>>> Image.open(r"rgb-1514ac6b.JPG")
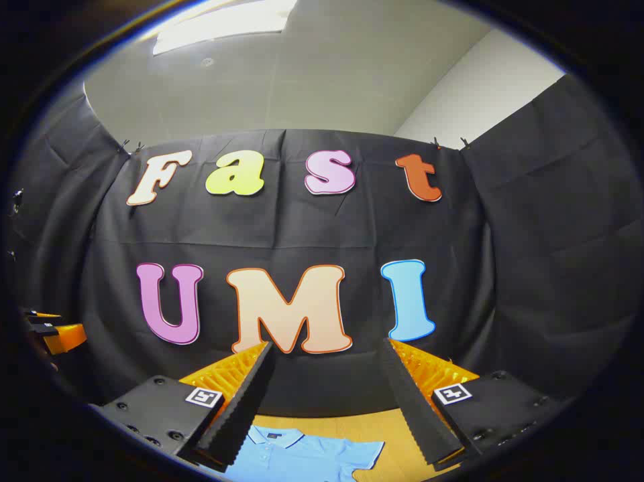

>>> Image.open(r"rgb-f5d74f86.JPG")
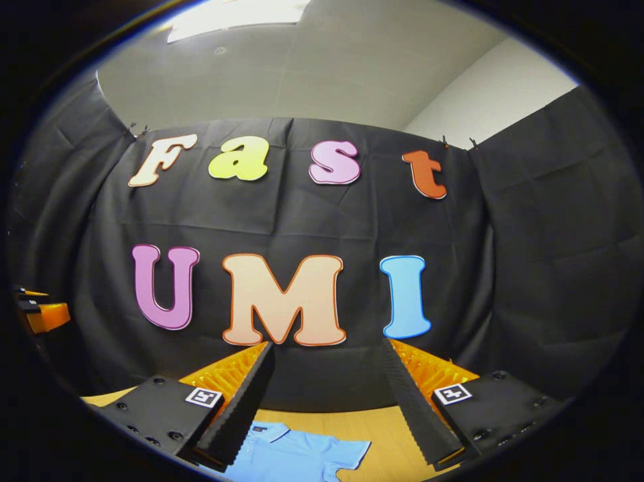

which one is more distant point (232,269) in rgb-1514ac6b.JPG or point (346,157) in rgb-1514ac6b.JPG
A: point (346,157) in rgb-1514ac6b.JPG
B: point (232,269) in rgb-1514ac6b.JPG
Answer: A
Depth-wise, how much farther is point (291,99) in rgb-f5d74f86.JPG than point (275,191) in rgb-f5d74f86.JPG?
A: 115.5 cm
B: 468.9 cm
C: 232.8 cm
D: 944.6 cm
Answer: A
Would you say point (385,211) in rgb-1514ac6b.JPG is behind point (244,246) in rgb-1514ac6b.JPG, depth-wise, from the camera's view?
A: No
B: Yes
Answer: B
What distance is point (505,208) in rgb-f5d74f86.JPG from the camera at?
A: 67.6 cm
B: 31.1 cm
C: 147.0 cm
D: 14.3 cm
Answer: A
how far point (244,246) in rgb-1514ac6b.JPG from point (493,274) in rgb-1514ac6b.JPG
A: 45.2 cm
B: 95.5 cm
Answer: B
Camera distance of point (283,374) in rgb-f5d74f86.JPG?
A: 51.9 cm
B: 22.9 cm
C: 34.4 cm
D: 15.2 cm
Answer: A
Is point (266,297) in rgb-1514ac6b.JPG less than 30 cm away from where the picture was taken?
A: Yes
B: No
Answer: B
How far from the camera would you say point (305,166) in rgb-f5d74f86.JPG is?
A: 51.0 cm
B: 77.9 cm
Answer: B
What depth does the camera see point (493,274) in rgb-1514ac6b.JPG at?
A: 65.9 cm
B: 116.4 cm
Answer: A
